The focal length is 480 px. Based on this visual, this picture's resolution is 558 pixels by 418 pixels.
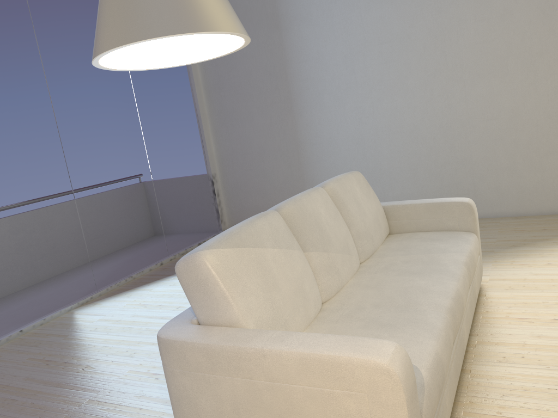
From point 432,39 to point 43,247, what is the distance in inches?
155

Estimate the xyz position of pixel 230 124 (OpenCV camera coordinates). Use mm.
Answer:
(-579, -1017, 5797)

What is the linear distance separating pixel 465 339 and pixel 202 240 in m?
3.89

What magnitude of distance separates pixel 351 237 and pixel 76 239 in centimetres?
261

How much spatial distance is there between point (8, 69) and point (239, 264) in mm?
3017

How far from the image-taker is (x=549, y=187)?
4438mm

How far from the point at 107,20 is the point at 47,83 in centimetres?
411

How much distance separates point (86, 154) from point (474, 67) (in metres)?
3.64

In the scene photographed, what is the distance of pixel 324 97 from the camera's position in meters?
5.20

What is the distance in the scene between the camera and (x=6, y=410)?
8.33 ft

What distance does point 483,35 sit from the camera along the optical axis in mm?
4397

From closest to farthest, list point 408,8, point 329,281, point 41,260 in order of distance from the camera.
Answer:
1. point 329,281
2. point 41,260
3. point 408,8

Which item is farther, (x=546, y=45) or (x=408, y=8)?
(x=408, y=8)

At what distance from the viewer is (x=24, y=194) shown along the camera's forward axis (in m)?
3.77

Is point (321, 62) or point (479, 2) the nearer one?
point (479, 2)

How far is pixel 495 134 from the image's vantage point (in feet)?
14.9

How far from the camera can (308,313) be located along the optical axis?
2041 millimetres

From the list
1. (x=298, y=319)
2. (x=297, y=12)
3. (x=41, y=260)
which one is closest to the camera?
(x=298, y=319)

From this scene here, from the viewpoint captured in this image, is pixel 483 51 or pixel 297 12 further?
pixel 297 12

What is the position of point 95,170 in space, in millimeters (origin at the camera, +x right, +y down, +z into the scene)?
(-1668, -349, 4396)

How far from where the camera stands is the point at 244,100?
5.64m

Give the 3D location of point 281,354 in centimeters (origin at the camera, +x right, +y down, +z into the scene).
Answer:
(1, 43, 145)

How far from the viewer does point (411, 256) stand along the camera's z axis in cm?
272
